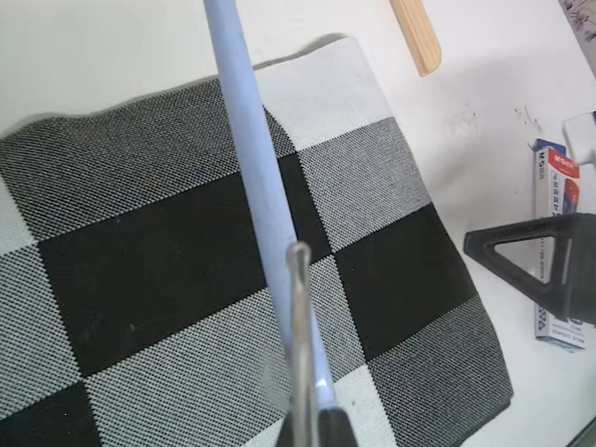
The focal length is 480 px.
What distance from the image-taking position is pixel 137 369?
284mm

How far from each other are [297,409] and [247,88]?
0.317ft

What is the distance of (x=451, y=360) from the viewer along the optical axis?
37.9 centimetres

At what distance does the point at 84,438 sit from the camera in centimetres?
26.9

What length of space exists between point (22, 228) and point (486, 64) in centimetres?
45.0

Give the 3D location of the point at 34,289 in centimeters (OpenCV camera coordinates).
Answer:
(-14.1, 3.1, 27.2)

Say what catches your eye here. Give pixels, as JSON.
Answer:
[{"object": "pale blue hanger", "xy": [243, 91]}]

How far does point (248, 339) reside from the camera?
12.30 inches

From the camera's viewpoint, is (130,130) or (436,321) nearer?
(130,130)

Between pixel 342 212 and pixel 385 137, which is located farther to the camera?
pixel 385 137

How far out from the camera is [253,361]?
31.1 centimetres

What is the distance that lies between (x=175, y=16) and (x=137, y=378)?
0.797 feet

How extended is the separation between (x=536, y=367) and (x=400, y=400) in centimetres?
16.7

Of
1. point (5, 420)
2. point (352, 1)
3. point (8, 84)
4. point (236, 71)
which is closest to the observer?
point (236, 71)

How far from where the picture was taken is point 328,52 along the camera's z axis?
39.8 cm

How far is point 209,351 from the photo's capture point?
0.301 metres

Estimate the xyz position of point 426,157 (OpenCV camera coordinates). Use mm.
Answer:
(120, -59, 439)

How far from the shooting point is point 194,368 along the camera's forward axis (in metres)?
0.296
